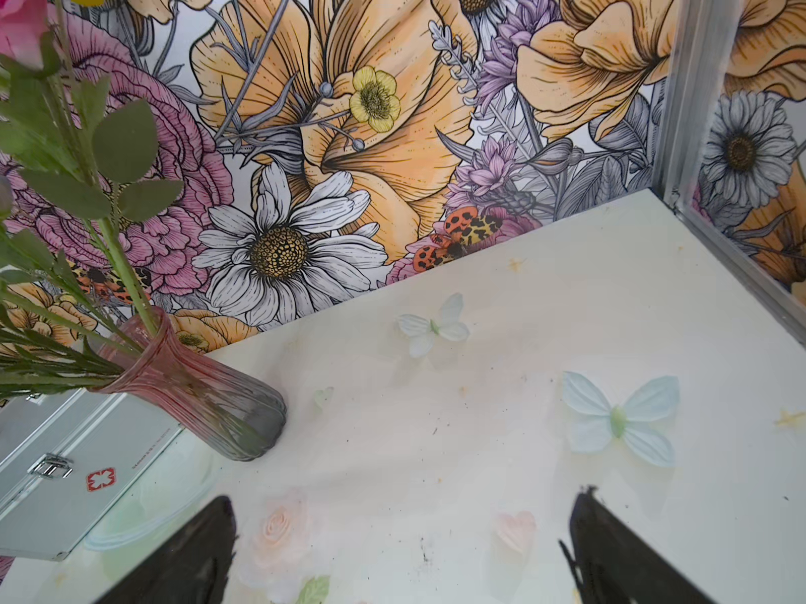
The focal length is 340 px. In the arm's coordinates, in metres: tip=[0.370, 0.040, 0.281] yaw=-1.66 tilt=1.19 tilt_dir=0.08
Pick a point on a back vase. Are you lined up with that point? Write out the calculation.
Back vase: pixel (198, 387)
Spot straight below the gripper: (526, 581)
Gap right in the picture ≈ -0.316 m
Gap up in the picture ≈ 0.168 m
Picture right, in the arm's axes = (cos(yaw), sin(yaw)) = (cos(-1.66), sin(-1.66)) = (-0.089, -0.996)
Picture up, in the arm's axes = (-sin(yaw), cos(yaw)) = (0.996, -0.089)
Move = gap right × picture right + gap up × picture up = -0.316 × (-0.089, -0.996) + 0.168 × (0.996, -0.089) = (0.195, 0.300) m
Goal = tip + move = (0.370, 0.040) + (0.195, 0.300) = (0.565, 0.340) m
Distance to move = √(0.195² + 0.300²) = 0.358 m
Lined up (within 0.02 m)? 0.358 ≥ 0.02, so no
